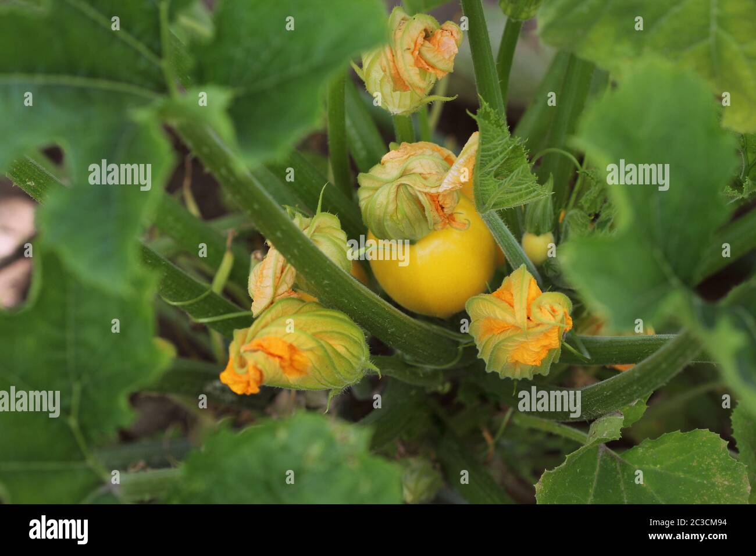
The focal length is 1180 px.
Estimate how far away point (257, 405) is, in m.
1.110
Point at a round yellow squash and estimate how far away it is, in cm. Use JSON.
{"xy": [442, 266], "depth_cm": 85.8}
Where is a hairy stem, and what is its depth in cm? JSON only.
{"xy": [338, 135], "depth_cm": 95.2}
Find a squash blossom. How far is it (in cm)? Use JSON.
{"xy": [297, 350], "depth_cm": 75.7}
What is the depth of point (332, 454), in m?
0.644
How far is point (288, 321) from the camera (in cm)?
75.5
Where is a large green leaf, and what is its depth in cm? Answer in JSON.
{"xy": [653, 210], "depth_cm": 61.9}
